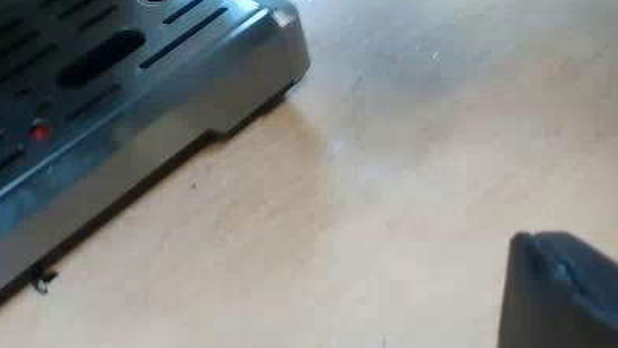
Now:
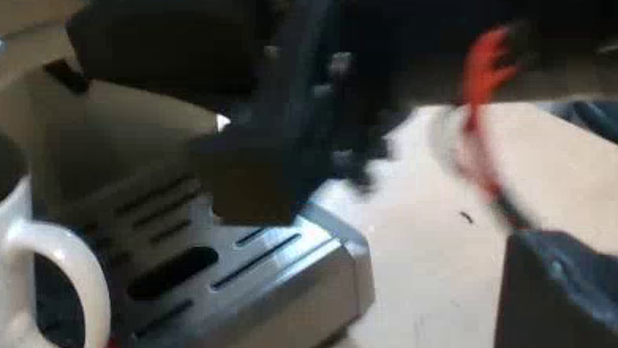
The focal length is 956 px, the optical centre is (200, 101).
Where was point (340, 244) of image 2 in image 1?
[268, 13]
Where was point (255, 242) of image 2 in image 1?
[182, 20]
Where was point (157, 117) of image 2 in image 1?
out of view
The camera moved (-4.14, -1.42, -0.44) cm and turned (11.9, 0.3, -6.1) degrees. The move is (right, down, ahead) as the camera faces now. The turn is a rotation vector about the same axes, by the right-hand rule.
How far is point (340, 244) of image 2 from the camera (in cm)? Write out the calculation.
In image 1: (268, 13)
Lens distortion: small
Corrected for the turn = (268, 13) rotated by (-11.9, -0.3, 6.1) degrees = (262, 219)
Parallax in x = 262 - 340 = -78 px
Pixels from centre = 262 - 200 = 62 px
Depth = (focal length * move right - pixels from centre * move ahead) / parallax = (956 * (-4.14) - 62 * (-0.44)) / (-78) = (-3957.84 - (-27.28)) / (-78) = -3930.56 / (-78) = 50.4 cm
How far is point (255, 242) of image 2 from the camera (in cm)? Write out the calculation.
In image 1: (182, 20)
Lens distortion: small
Corrected for the turn = (182, 20) rotated by (-11.9, -0.3, 6.1) degrees = (175, 217)
Parallax in x = 175 - 255 = -80 px
Pixels from centre = 175 - 200 = -25 px
Depth = (focal length * move right - pixels from centre * move ahead) / parallax = (956 * (-4.14) - (-25) * (-0.44)) / (-80) = (-3957.84 - 11) / (-80) = -3968.84 / (-80) = 49.6 cm
